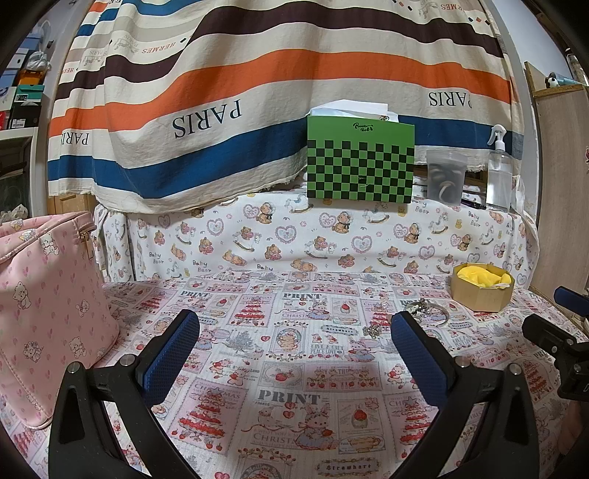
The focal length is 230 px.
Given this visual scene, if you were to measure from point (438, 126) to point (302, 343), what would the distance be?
0.516 metres

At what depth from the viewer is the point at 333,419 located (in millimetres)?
141

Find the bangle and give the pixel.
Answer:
(430, 313)

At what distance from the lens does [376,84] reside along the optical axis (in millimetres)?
353

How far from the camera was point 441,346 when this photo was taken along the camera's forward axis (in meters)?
0.067

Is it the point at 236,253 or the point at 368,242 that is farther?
the point at 236,253

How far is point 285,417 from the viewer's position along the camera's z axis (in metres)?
0.145

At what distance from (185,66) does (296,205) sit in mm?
312

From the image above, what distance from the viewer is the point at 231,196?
386 millimetres

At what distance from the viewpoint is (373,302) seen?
30.8cm

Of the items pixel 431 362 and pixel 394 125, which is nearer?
pixel 431 362

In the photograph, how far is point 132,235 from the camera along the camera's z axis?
0.432 m

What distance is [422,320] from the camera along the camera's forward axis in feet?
0.856

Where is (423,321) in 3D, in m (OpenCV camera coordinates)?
(0.176, 0.102, 0.258)

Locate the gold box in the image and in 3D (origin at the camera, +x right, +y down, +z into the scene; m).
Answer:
(481, 292), at (0.282, 0.070, 0.246)

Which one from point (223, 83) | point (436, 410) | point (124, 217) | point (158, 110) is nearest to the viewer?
point (436, 410)

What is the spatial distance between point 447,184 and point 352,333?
337 millimetres

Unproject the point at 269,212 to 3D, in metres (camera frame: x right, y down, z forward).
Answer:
(-0.041, -0.059, 0.386)

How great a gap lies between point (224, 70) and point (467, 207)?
52.1cm
